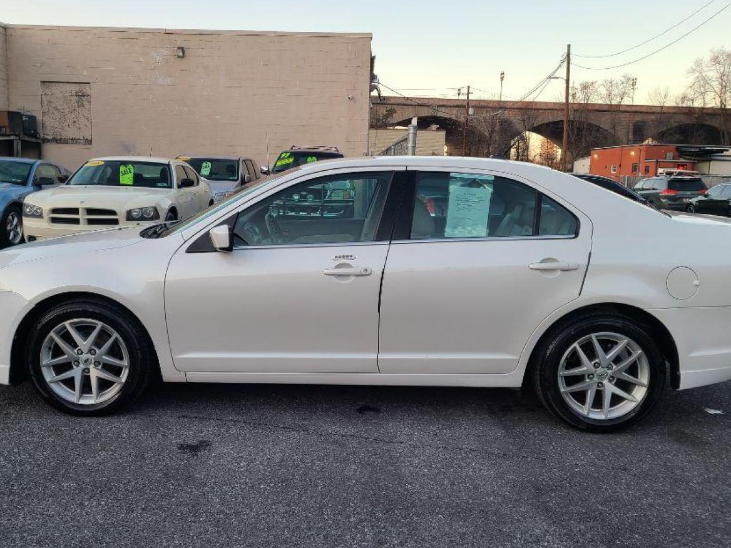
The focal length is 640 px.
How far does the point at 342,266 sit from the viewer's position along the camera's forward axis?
370 cm

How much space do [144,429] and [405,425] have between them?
5.05 ft

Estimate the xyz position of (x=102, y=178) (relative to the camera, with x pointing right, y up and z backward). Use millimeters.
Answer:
(-4064, 1474, -9739)

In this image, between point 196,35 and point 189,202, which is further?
point 196,35

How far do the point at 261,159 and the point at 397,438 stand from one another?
20.6 metres

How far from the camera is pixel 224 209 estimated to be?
390 centimetres

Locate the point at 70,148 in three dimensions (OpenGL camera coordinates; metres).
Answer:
(-10.65, 4.53, -22.72)

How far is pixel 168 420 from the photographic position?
12.5 feet

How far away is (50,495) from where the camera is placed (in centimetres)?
291

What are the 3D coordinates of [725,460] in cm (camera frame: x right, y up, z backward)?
(197, -103, -359)

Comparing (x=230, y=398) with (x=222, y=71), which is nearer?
(x=230, y=398)

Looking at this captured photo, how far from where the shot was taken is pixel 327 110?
2302 centimetres

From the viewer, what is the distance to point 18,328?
12.3ft

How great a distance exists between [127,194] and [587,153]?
5934 cm

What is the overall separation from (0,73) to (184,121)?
21.1 ft

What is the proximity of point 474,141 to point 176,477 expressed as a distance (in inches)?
2177

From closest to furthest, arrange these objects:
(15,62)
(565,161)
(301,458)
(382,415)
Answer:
1. (301,458)
2. (382,415)
3. (15,62)
4. (565,161)

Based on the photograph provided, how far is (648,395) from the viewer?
3.78 m

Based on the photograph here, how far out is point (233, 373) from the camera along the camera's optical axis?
12.5ft

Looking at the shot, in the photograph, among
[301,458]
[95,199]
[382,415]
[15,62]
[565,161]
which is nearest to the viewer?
[301,458]

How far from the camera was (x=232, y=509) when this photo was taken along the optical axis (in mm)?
2862

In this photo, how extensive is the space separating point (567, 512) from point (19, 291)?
127 inches
